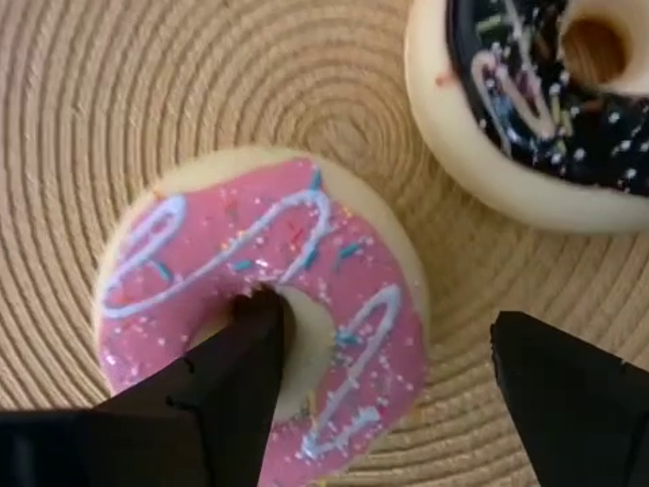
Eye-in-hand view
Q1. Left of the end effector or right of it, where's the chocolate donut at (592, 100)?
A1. right

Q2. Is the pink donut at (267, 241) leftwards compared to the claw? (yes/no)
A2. yes

